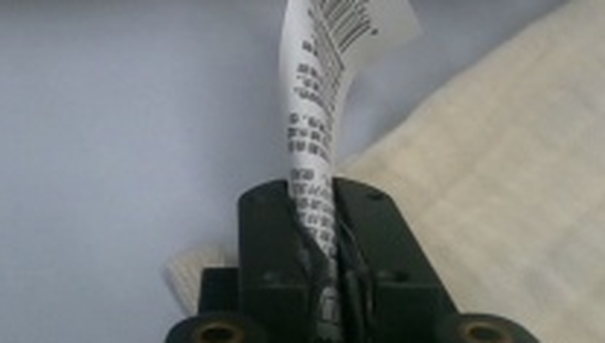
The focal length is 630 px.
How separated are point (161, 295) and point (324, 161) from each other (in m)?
0.054

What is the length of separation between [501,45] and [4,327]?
137mm

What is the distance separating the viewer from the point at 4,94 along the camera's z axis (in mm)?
150

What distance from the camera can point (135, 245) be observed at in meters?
0.136

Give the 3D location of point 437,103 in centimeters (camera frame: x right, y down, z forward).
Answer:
(3.2, -1.6, 15.7)

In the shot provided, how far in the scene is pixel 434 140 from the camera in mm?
153

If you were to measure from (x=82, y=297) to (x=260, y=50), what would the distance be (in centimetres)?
7.5

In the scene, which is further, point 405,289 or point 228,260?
point 228,260

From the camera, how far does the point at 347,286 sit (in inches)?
3.46

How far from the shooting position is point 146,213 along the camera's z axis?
13.9 cm

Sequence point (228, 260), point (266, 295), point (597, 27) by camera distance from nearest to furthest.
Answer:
1. point (266, 295)
2. point (228, 260)
3. point (597, 27)

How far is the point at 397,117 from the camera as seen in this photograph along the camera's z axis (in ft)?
0.528

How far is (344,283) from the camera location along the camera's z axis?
0.294 ft

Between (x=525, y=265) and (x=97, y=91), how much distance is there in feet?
0.350

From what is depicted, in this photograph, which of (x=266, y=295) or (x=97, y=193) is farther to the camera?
(x=97, y=193)

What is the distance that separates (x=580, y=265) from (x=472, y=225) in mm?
24

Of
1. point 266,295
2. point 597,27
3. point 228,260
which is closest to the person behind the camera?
point 266,295

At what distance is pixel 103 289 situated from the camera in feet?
0.429

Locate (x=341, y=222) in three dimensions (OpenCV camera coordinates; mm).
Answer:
(6, 8, 99)

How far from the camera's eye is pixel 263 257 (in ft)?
0.279

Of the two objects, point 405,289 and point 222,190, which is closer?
point 405,289

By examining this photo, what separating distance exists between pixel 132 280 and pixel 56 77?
57mm

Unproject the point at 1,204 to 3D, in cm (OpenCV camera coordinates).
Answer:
(-6.8, 0.8, 13.8)
